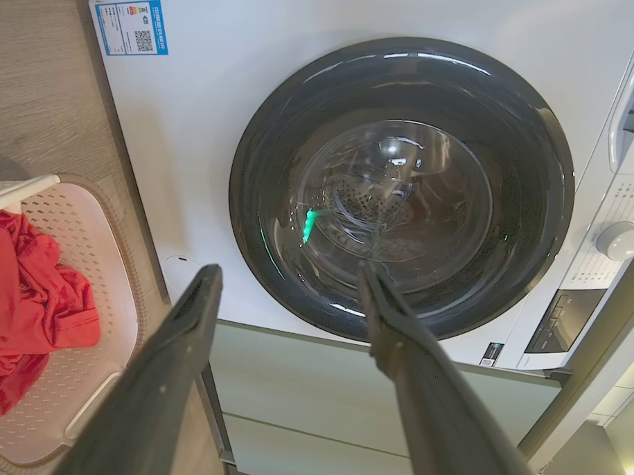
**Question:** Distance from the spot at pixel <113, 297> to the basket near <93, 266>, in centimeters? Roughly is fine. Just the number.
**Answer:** 5

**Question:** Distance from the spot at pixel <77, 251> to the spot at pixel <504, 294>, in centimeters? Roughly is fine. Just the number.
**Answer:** 61

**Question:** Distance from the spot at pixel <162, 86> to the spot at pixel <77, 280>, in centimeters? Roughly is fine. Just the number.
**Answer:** 31

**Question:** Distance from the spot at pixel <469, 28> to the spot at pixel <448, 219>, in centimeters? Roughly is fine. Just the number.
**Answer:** 26

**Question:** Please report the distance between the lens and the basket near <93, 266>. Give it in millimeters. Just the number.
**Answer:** 442

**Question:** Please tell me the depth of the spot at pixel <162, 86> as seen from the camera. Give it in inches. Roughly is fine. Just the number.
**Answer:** 20

